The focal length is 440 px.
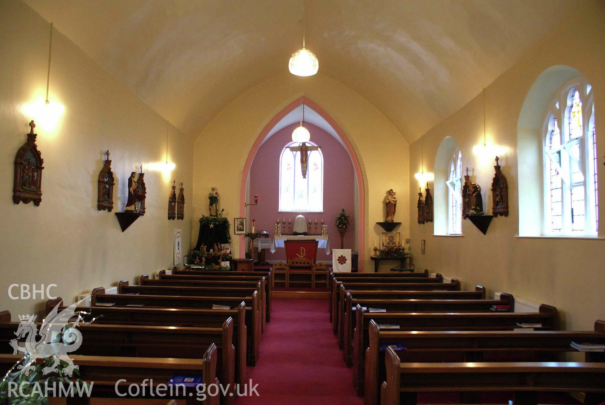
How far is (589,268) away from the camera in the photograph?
3.93 metres

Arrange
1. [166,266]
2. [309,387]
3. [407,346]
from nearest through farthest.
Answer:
[407,346] → [309,387] → [166,266]

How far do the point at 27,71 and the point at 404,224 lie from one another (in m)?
7.85

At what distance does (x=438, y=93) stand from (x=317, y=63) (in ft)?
7.84

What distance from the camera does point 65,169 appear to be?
15.6 feet

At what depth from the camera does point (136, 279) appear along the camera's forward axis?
6648 millimetres

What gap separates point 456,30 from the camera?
558cm

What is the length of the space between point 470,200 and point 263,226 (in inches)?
390

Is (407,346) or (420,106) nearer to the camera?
(407,346)

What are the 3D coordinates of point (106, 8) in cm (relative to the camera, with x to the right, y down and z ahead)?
(-213, -210, 473)

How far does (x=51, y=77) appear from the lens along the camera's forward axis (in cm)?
450

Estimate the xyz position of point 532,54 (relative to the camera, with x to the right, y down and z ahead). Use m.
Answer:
(2.60, -1.67, 4.92)

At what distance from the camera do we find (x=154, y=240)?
24.3ft

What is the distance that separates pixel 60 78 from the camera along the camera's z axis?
466cm

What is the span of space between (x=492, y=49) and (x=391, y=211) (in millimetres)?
4941

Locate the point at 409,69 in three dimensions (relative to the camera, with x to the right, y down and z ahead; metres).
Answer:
(1.81, -2.25, 7.41)

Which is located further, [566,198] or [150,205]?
[150,205]

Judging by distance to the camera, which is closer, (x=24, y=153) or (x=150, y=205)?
(x=24, y=153)

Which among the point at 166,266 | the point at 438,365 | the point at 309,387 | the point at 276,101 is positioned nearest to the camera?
the point at 438,365

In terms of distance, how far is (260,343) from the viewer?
18.8 ft

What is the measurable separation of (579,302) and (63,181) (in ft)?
17.4

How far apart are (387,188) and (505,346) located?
6744 mm

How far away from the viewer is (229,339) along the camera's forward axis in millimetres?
3453
